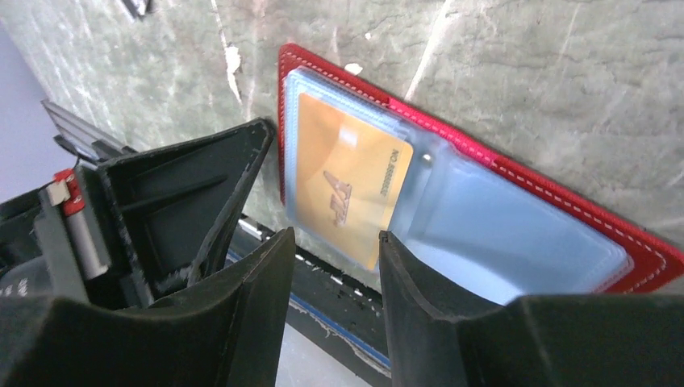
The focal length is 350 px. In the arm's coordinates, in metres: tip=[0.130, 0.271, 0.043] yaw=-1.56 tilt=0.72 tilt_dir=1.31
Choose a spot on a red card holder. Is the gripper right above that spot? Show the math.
Red card holder: at (656, 268)
Where the gripper would land: (368, 207)
Offset right in the picture ≈ 0.099 m
Offset up in the picture ≈ 0.026 m (measured parallel to the ground, though from here the point appears below the landing spot)
Picture right, in the arm's axes = (cos(yaw), sin(yaw)) = (cos(-1.56), sin(-1.56)) = (0.011, -1.000)
Picture up, in the arm's axes = (-sin(yaw), cos(yaw)) = (1.000, 0.011)
Move = offset right × picture right + offset up × picture up = 0.099 × (0.011, -1.000) + 0.026 × (1.000, 0.011) = (0.027, -0.099) m
New position = tip + move = (0.130, 0.271) + (0.027, -0.099) = (0.157, 0.172) m
Distance to move = √(0.027² + (-0.099)²) = 0.103 m
Lined up (within 0.02 m)? 0.103 ≥ 0.02, so no
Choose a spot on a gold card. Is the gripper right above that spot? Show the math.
Gold card: at (352, 157)
Where the gripper would land: (368, 207)
Offset right in the picture ≈ -0.010 m
Offset up in the picture ≈ 0.023 m
Picture right, in the arm's axes = (cos(yaw), sin(yaw)) = (cos(-1.56), sin(-1.56)) = (0.011, -1.000)
Picture up, in the arm's axes = (-sin(yaw), cos(yaw)) = (1.000, 0.011)
Move = offset right × picture right + offset up × picture up = -0.010 × (0.011, -1.000) + 0.023 × (1.000, 0.011) = (0.023, 0.010) m
New position = tip + move = (0.130, 0.271) + (0.023, 0.010) = (0.153, 0.281) m
Distance to move = √(0.023² + 0.010²) = 0.025 m
Lined up (within 0.02 m)? 0.025 ≥ 0.02, so no
